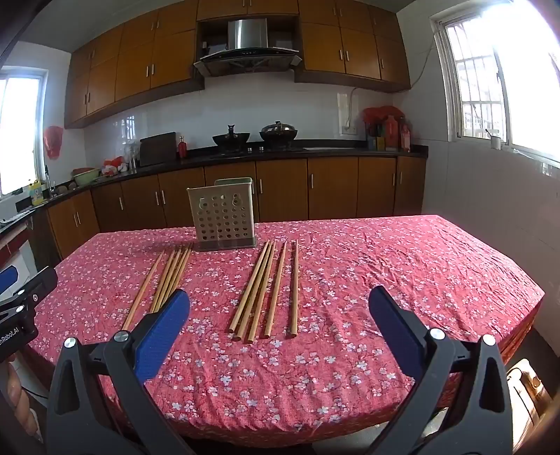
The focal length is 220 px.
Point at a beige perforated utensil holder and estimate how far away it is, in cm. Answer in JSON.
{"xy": [224, 215], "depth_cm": 43.7}
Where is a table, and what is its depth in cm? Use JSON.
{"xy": [420, 273], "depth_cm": 33.3}
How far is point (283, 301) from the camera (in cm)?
30.6
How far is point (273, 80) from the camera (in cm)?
175.6
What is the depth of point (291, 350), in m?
0.222
